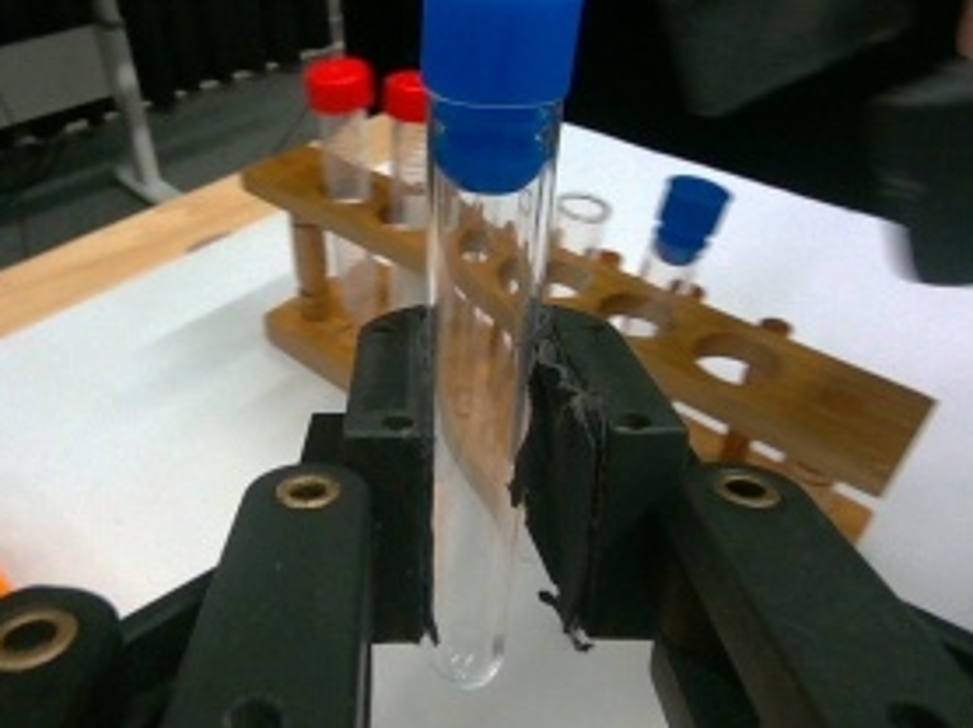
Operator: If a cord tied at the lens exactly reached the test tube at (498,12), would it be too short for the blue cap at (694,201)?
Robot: yes
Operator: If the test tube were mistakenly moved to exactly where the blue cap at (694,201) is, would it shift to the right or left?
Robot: right
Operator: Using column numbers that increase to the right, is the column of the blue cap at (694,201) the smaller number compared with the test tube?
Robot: no
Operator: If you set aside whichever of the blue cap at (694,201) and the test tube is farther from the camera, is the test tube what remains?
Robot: yes
